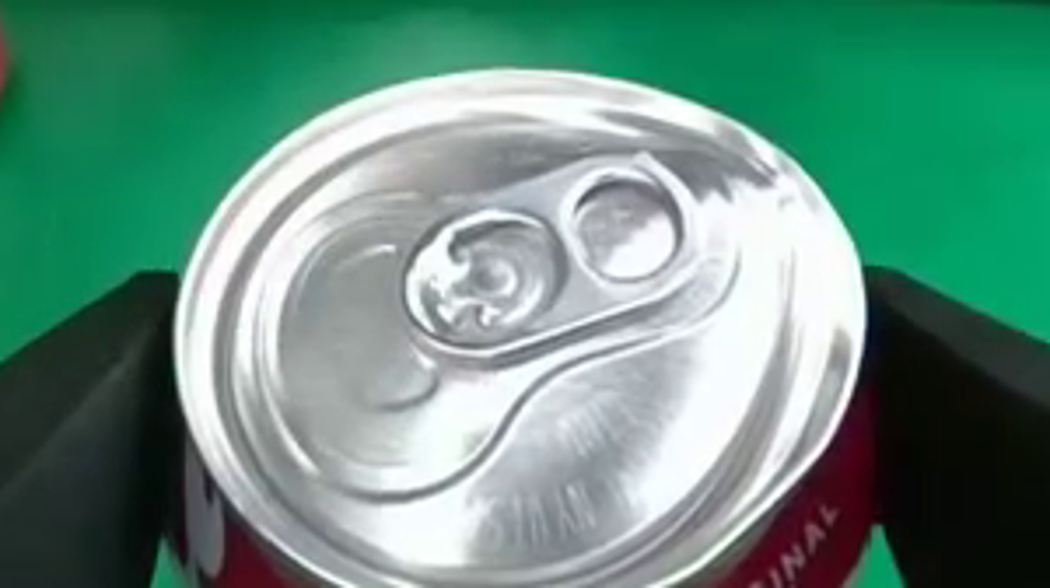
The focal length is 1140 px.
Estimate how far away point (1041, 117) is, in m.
0.26
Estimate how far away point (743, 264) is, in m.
0.09
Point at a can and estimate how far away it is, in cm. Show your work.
Location: (526, 481)
Opposite edges: (187, 423), (869, 423)
Apparent size = 869 - 187 = 682 px
True size ≈ 5.2 cm
Distance from the camera = focal length × true size / apparent size = 1140 × 5.2 / 682 = 8.7 cm
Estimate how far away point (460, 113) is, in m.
0.11
